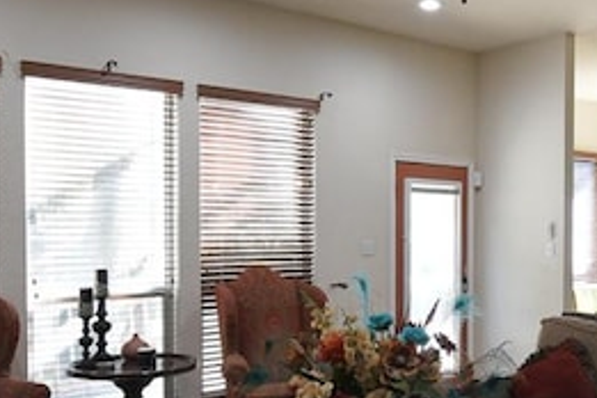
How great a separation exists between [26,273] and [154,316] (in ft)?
2.65

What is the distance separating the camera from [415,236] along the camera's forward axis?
6.18 m

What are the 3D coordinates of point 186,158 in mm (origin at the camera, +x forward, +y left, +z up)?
(5183, 691, 250)

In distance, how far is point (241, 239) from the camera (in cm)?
538

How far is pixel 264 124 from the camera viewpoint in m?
5.53

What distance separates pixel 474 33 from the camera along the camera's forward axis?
19.7 feet

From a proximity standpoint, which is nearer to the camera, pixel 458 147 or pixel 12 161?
pixel 12 161

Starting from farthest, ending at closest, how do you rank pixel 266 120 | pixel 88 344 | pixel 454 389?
pixel 266 120
pixel 88 344
pixel 454 389

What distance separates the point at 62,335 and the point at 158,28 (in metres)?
2.00

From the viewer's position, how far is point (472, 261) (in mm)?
6436

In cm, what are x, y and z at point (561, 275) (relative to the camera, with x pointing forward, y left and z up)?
(566, -207, -60)

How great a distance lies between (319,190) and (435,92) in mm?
1469

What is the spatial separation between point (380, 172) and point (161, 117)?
174 centimetres

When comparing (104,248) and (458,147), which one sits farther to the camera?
(458,147)

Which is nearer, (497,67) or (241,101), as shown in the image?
(241,101)

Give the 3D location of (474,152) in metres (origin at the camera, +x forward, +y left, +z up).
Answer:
(6.53, -1.56, 0.42)

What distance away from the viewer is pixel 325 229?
18.7 feet

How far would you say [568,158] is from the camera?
5726mm

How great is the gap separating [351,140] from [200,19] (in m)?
1.38

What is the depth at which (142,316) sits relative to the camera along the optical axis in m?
5.04

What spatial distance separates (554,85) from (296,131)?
6.90 ft

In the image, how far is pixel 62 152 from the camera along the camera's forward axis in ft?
15.9

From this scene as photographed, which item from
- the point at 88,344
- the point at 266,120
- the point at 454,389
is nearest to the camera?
the point at 454,389
